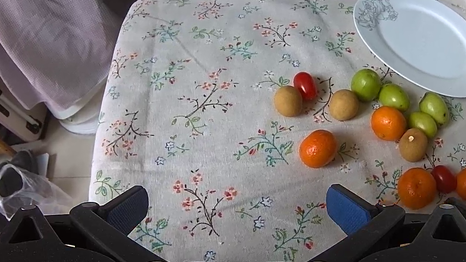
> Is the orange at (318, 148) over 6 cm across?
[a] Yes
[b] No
[b]
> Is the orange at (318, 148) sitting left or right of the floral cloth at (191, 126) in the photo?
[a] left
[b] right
[b]
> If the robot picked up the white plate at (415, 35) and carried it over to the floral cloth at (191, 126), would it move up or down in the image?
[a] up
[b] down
[b]
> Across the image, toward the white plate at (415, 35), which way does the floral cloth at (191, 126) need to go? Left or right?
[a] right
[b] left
[a]
